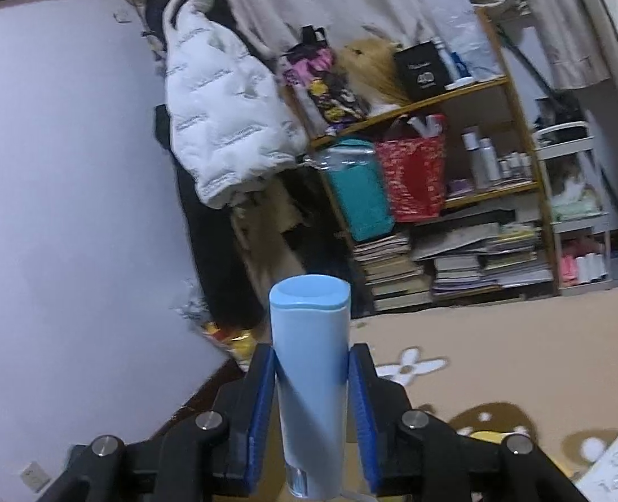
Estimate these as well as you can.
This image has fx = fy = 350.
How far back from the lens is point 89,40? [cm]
107.9
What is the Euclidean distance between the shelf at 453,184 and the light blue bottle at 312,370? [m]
1.142
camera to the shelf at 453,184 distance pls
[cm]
110.7
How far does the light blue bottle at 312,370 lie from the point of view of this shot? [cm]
11.4
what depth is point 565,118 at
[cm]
74.0
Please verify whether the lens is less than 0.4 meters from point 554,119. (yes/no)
No.
